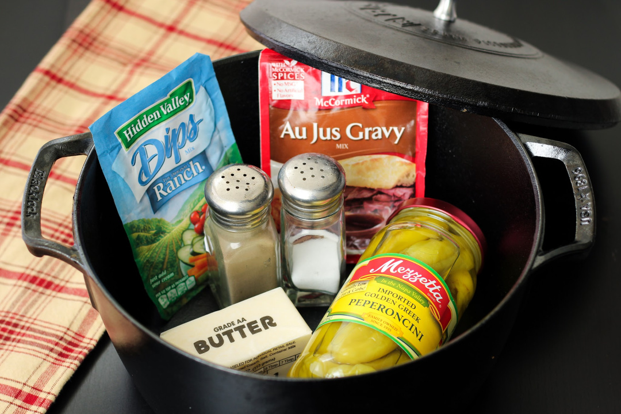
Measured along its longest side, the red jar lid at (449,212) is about 5.6 cm.
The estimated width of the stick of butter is 4.2 cm.
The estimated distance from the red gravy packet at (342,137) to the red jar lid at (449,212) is 9.5 cm.
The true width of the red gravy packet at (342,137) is 11.7 cm.
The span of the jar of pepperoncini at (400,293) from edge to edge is 6.8 cm.
